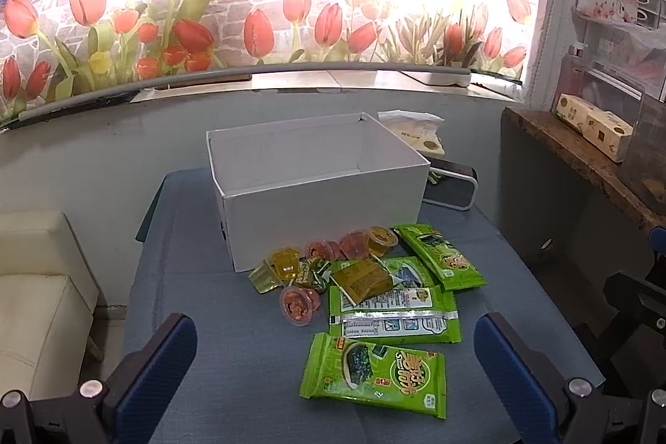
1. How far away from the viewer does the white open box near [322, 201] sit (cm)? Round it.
About 42 centimeters.
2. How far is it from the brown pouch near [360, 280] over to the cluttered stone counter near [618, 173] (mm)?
About 635 millimeters.
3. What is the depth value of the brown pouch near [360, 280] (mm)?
About 386 millimeters.
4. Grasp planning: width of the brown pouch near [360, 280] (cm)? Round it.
About 6 centimeters.
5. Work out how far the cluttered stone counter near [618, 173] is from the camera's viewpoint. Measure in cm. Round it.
About 55 centimeters.
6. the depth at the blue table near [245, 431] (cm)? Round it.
About 27 centimeters.
